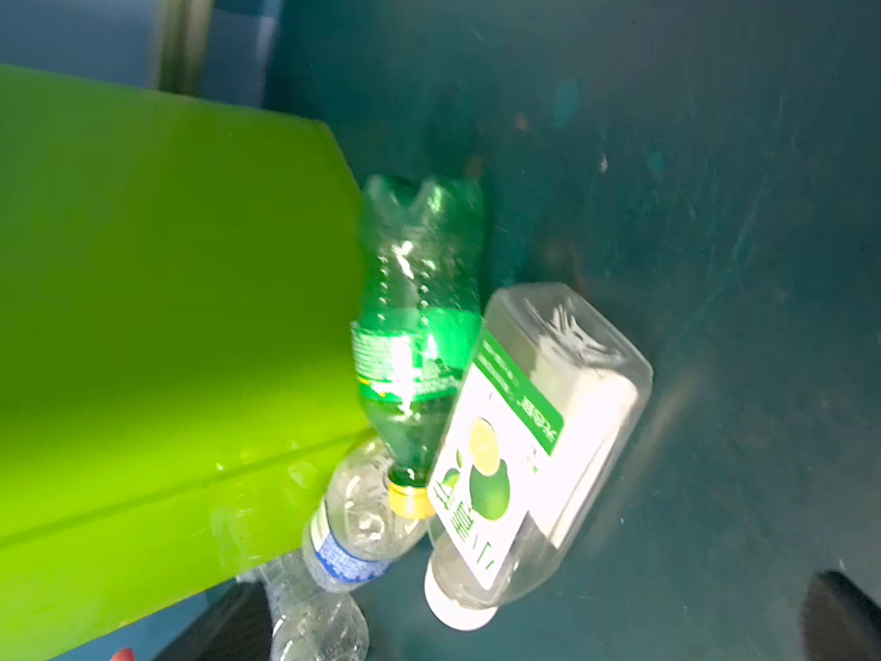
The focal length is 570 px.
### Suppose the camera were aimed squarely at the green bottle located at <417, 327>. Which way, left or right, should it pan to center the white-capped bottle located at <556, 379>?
right

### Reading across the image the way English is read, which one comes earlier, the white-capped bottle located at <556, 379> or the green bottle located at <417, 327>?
the green bottle

